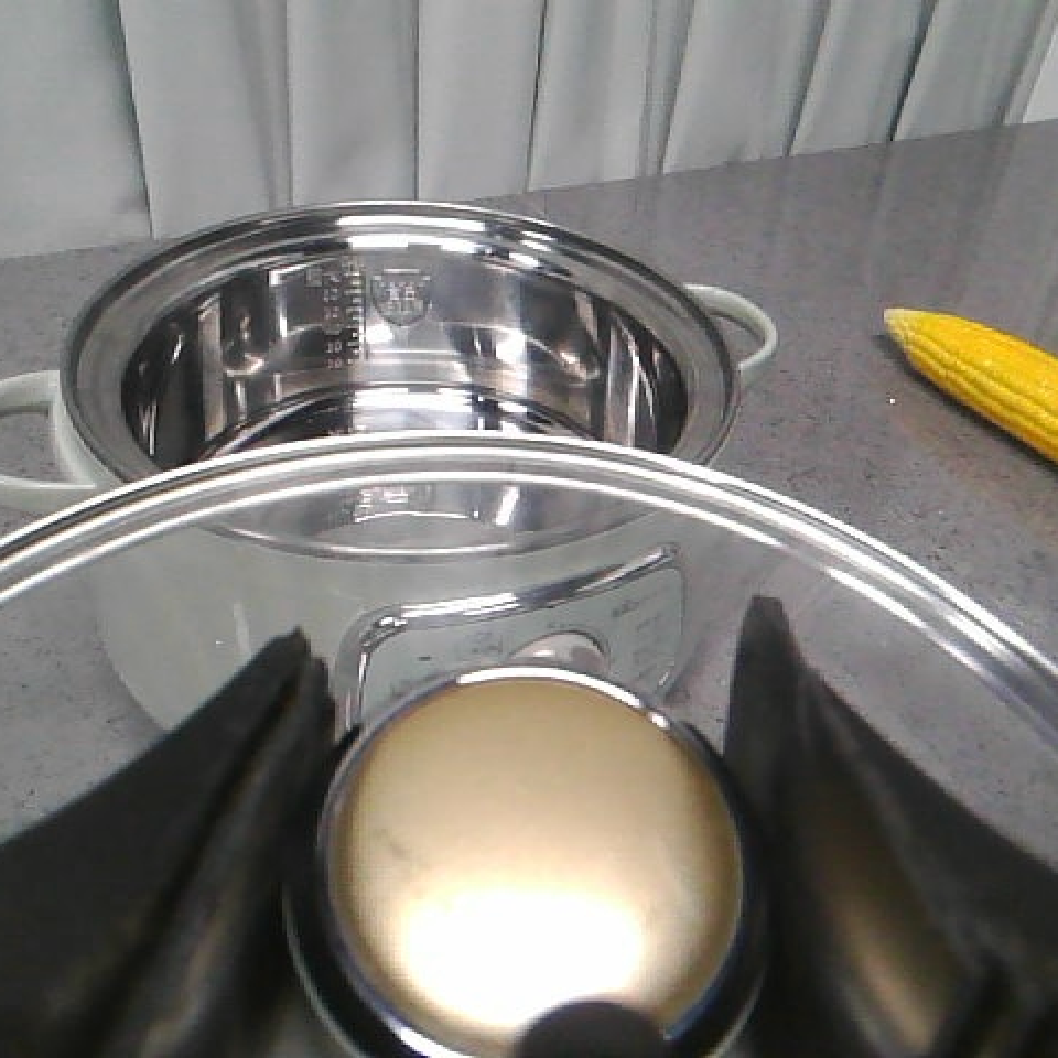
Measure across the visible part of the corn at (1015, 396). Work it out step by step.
Physical size ≈ 4.7 cm
Edge pixels: (999, 426), (1041, 351)
Apparent size = √((1041 − 999)² + (426 − 351)²) = 86 px
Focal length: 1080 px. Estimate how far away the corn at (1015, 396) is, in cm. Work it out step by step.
Depth = focal length × physical size ÷ apparent size = 1080 × 4.7 ÷ 86 = 59.0 cm
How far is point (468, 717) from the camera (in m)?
0.106
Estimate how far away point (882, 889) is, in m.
0.084
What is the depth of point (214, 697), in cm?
10.1
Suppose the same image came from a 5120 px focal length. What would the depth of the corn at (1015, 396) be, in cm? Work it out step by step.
Depth = focal length × physical size ÷ apparent size = 5120 × 4.7 ÷ 86 = 279.8 cm
